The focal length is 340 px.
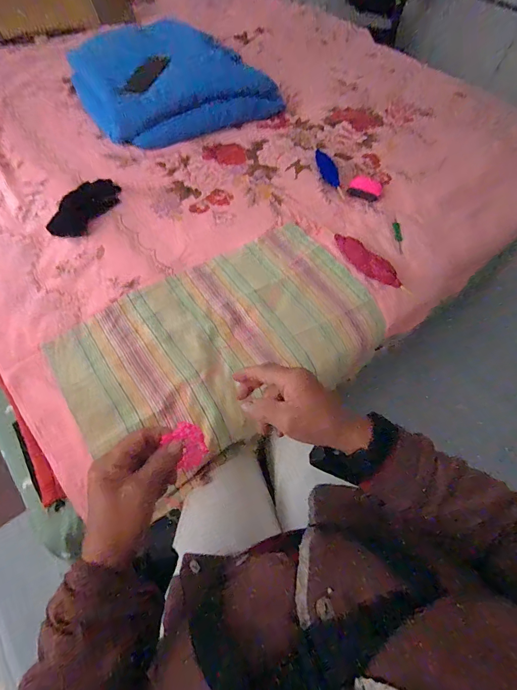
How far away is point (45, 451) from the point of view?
514 millimetres

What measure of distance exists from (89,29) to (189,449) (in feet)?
6.52

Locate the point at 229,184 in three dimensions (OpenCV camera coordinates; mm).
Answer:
(-79, -437, 921)

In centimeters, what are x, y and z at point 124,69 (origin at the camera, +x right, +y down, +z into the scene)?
(-40.0, -82.5, 101.4)

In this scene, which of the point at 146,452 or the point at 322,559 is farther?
the point at 146,452

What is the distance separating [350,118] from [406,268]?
2.405 feet

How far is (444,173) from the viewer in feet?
4.11

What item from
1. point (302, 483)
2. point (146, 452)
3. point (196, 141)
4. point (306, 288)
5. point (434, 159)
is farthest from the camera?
point (434, 159)

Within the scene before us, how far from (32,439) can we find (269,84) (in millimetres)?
1269

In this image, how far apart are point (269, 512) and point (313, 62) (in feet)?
6.42

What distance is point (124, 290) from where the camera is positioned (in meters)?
0.69

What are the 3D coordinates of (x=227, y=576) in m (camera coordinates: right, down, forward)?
(-0.028, 0.210, 0.307)

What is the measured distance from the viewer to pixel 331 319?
68.4 cm

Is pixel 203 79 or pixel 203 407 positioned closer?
pixel 203 407

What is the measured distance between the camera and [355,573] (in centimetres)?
25.0

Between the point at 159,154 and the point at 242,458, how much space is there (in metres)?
0.91

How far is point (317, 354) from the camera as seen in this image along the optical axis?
2.125 ft

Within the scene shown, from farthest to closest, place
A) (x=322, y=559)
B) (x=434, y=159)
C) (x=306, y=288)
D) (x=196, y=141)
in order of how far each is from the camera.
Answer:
(x=434, y=159)
(x=196, y=141)
(x=306, y=288)
(x=322, y=559)

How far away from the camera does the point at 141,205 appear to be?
846 millimetres

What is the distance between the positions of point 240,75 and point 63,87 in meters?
0.62

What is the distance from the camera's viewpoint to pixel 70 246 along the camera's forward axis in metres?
0.76

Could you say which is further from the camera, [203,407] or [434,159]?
[434,159]

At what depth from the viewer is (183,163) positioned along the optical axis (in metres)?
0.97
